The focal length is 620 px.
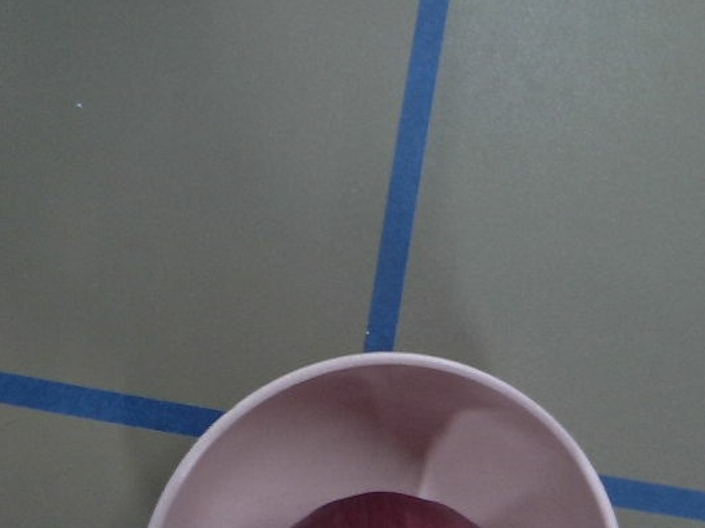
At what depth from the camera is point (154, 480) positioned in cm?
20.5

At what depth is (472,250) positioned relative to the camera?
0.217 meters

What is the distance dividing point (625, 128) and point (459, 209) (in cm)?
6.6

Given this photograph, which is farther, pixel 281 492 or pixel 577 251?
pixel 577 251

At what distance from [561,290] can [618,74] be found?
80 mm

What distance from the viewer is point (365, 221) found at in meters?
0.212

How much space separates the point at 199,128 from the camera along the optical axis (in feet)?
0.692

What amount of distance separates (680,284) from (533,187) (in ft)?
0.204

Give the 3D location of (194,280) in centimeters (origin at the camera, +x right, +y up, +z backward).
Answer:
(-5.3, -0.5, -20.7)

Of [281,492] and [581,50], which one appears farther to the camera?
[581,50]

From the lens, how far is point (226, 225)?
0.689 ft

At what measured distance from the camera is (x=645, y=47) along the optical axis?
0.224 meters

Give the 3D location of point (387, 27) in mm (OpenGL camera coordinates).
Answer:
(12, 82, -216)

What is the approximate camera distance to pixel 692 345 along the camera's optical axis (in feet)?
0.722

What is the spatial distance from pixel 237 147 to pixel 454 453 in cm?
12.5

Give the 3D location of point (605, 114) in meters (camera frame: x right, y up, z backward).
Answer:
(0.089, 0.053, -0.222)

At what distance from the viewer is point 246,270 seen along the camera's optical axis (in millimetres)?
209

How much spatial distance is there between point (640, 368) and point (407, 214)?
9.8 centimetres

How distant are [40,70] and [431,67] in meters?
0.133

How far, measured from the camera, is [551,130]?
22.1 cm

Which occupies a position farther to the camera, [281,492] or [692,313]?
[692,313]
